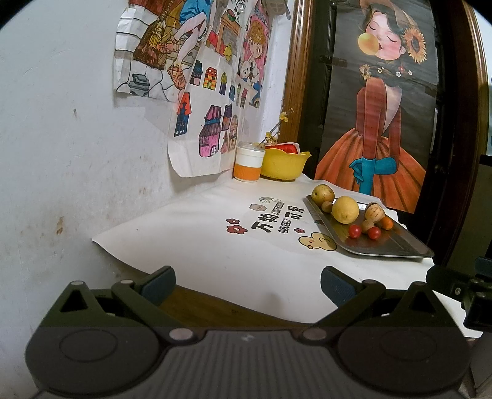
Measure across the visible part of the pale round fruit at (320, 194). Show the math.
Physical size ≈ 5.4 cm
Edges: (311, 198), (333, 190)
Size in pixels = √((333 - 311)² + (198 - 190)²) = 23 px
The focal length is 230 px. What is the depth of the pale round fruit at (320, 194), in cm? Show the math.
Depth = focal length × physical size / size in pixels = 230 × 5.4 / 23 = 54.0 cm
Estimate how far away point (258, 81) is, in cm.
67.7
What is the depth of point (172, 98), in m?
0.318
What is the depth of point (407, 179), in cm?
95.2
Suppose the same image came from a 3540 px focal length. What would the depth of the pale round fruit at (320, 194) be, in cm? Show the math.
Depth = focal length × physical size / size in pixels = 3540 × 5.4 / 23 = 831.1 cm
